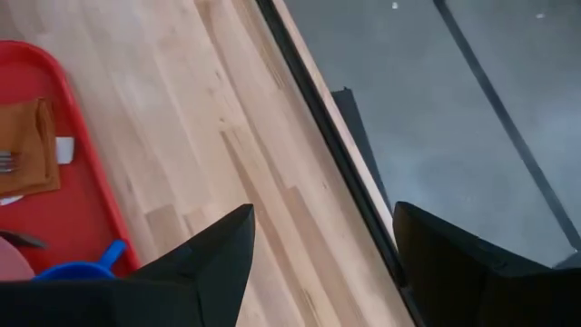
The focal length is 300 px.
How far apart are the jaw tips and the utensil located at (x=9, y=157)? Use a full sentence.

The straight-line distance between the gripper tips and the utensil located at (x=9, y=157) is 17.3 inches.

How far apart are the jaw tips and the tray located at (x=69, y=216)? Use a full sentence.

The straight-line distance between the gripper tips and the tray is 15.6 inches.

